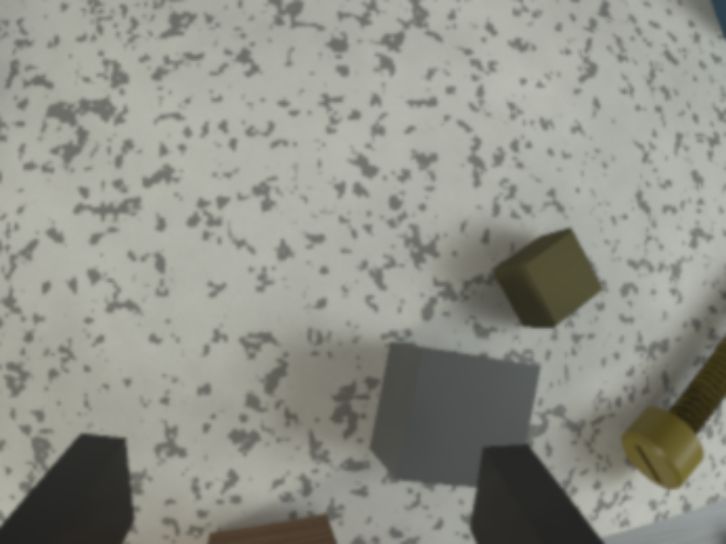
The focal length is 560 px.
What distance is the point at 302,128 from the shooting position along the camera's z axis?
0.178 metres

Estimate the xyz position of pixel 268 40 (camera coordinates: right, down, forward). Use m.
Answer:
(-0.031, -0.078, 0.178)

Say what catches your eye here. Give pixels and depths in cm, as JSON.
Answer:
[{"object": "bolt", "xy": [706, 392], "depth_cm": 17.9}, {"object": "block", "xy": [448, 413], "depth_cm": 14.4}]

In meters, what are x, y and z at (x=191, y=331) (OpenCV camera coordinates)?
(-0.052, 0.019, 0.167)

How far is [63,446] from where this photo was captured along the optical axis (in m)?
0.156

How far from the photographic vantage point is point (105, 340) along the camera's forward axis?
161 millimetres

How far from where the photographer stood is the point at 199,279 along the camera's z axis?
0.168m

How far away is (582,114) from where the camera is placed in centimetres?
19.8

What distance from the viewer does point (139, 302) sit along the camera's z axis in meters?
0.164

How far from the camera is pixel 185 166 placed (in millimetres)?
170

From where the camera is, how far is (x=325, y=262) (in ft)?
0.577

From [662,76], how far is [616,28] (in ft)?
0.093
